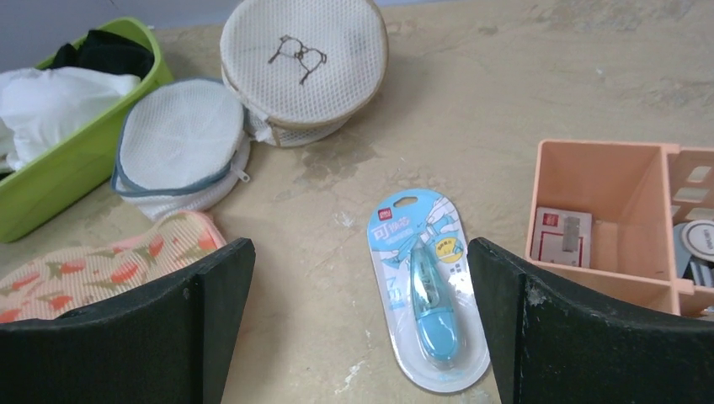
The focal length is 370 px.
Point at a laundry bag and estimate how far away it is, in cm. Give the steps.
Location: (303, 46)
Edge pixels: (223, 73), (385, 73)
Size in the image = 385 - 223 = 162 px
Actual size ≈ 15.3 cm
Depth = focal length * actual size / size in the image = 370 * 15.3 / 162 = 34.9 cm
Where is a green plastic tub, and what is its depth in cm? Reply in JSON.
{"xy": [58, 178], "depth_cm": 43.0}
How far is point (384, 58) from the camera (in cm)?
35.3
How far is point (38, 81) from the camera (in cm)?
44.4
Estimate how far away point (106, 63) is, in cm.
52.3
